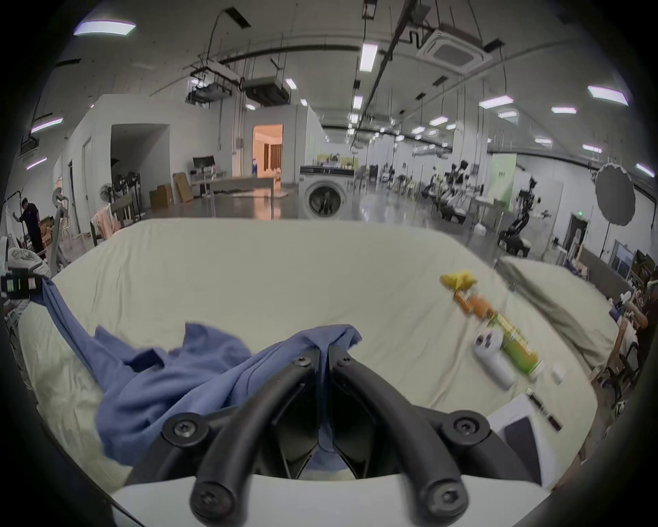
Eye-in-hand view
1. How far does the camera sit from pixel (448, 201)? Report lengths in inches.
It's 160.5 in away.
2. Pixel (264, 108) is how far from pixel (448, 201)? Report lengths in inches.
About 261.6 in, straight-line.
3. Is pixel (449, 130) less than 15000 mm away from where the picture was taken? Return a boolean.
True
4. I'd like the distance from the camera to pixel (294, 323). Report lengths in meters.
About 0.358 m from the camera.
